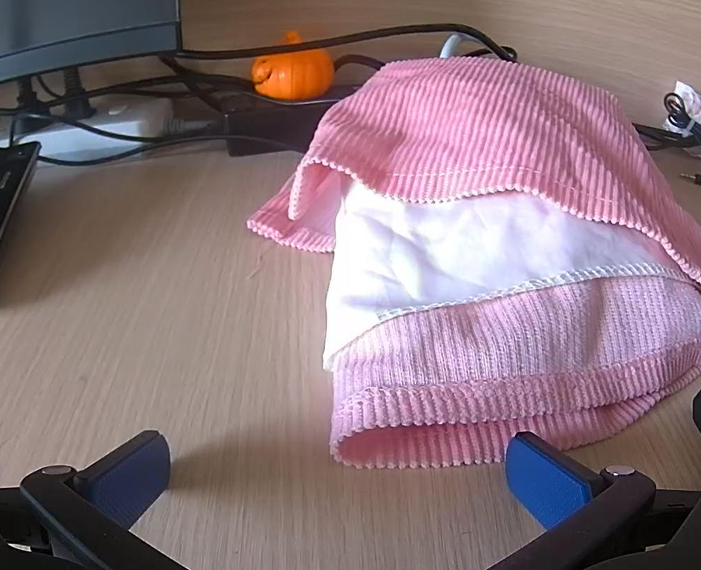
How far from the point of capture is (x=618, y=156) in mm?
221

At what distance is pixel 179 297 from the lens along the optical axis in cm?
21.7

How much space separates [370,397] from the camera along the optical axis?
14.8cm

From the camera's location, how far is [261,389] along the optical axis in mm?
176

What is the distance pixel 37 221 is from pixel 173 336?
15.3 centimetres

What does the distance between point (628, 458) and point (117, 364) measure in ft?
0.607

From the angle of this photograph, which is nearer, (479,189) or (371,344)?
(371,344)

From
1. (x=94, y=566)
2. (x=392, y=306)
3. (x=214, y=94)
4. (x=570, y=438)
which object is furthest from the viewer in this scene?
(x=214, y=94)

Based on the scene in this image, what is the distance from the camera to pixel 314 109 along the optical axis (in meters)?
0.335

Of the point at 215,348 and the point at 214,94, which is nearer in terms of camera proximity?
the point at 215,348

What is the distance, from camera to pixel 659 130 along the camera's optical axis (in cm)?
37.7

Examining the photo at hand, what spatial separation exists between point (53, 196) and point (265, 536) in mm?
270

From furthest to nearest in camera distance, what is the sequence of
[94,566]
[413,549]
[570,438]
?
[570,438] → [413,549] → [94,566]

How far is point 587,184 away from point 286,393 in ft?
0.448

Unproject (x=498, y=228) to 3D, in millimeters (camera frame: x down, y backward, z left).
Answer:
(-21, -184, -53)

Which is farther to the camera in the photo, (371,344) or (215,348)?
(215,348)

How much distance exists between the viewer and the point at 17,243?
0.255 metres

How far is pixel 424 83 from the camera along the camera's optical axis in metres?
0.239

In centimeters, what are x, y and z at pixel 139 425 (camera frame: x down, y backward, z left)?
(4.6, -16.1, 7.0)

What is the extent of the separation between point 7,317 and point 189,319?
9.0cm

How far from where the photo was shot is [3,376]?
174 mm

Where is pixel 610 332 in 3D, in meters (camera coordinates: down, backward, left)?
(0.015, -0.168, -0.090)

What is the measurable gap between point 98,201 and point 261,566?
0.248 meters
